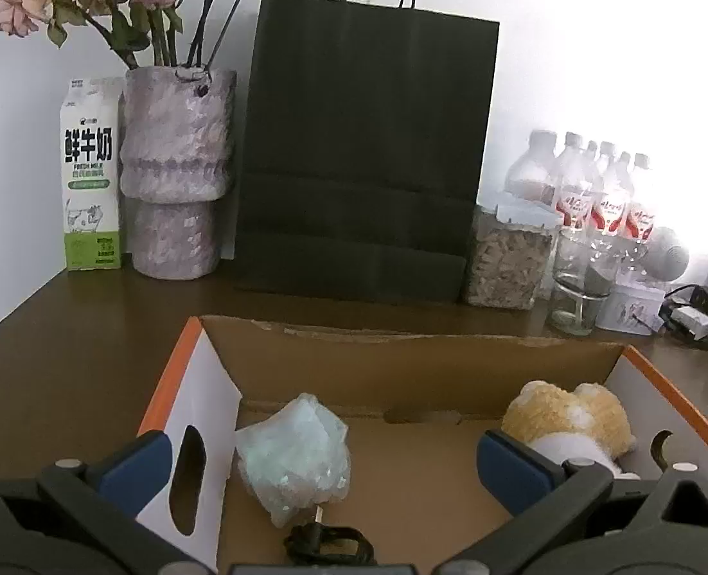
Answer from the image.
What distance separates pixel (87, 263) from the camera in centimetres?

52.7cm

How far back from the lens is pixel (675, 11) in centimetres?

52.6cm

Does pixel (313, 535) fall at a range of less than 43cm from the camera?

yep

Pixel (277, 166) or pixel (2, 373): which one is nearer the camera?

pixel (2, 373)

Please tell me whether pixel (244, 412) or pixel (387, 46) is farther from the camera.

pixel (387, 46)

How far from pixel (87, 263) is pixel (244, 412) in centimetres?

34.5cm

